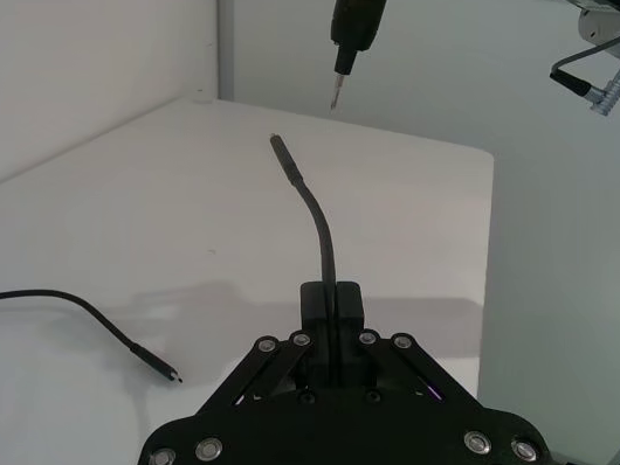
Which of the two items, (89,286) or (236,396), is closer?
(236,396)

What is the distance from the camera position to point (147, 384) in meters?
0.299

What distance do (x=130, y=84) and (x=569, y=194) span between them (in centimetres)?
72.6

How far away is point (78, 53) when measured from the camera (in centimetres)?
58.2

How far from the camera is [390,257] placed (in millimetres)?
434

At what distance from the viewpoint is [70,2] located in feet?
1.807

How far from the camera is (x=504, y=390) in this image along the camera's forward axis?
991 millimetres

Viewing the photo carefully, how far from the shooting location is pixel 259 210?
0.496 metres

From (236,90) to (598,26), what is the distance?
2.272 feet

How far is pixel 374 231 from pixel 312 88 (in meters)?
0.450

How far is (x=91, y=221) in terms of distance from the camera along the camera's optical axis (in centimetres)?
46.0

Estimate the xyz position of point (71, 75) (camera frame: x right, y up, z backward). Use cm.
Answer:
(-29.7, 19.6, -57.8)

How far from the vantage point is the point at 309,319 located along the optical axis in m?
0.159

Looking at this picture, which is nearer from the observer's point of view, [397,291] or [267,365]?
[267,365]

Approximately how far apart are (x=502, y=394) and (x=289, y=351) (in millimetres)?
1007

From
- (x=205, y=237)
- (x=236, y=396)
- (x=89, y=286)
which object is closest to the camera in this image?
(x=236, y=396)

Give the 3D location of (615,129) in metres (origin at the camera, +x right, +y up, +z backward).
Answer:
(0.477, 0.161, -0.712)

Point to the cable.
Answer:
(317,215)
